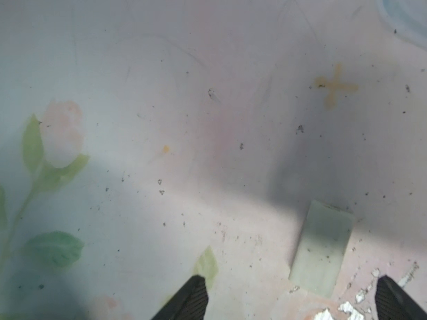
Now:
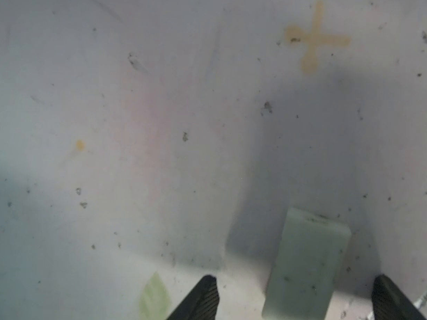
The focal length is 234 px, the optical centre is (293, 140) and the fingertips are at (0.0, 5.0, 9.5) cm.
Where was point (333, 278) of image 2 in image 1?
[342, 250]
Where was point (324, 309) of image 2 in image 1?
[335, 275]
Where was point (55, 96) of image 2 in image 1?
[153, 115]
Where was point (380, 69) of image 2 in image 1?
[378, 107]
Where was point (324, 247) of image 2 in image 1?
[337, 227]
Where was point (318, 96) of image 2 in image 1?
[335, 123]
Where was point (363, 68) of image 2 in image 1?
[366, 106]
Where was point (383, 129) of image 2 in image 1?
[380, 147]
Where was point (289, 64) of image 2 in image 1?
[316, 101]
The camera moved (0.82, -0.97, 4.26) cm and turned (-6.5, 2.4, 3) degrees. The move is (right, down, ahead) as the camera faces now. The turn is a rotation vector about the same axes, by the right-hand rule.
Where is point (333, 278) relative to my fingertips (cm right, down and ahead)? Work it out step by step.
Match in image 1: (342, 250)
Lens distortion: small
Corrected for the turn = (342, 250) rotated by (6.5, -2.4, -3) degrees = (335, 216)
Disparity in y = 216 - 278 = -62 px
Pixels from centre = 216 - 140 = 76 px
Depth = (focal length * move down - pixels from centre * move ahead) / disparity = (234 * (-0.97) - 76 * 4.26) / (-62) = (-226.98 - 323.76) / (-62) = -550.74 / (-62) = 8.9 cm
Right of the camera ≈ 1.5 cm
Down from the camera ≈ 4.9 cm
From the fingertips = (right, down, depth) - fingertips = (1.5, 4.9, 8.9) - (0.0, 5.0, 9.5) = (1.5, -0.1, -0.6) cm
If I closed now, would that point be between the fingertips? yes
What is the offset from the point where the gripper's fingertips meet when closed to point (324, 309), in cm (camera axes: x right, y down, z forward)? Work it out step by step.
Match in image 1: (335, 275)
Lens distortion: small
Corrected for the turn = (335, 275) rotated by (6.5, -2.4, -3) degrees = (329, 239)
Disparity in y = 239 - 309 = -70 px
Pixels from centre = 239 - 140 = 99 px
Depth = (focal length * move down - pixels from centre * move ahead) / disparity = (234 * (-0.97) - 99 * 4.26) / (-70) = (-226.98 - 421.74) / (-70) = -648.72 / (-70) = 9.3 cm
Right of the camera ≈ 1.2 cm
Down from the camera ≈ 6.3 cm
From the fingertips = (right, down, depth) - fingertips = (1.2, 6.3, 9.3) - (0.0, 5.0, 9.5) = (1.2, 1.3, -0.2) cm
If I closed now, would that point be between the fingertips? yes
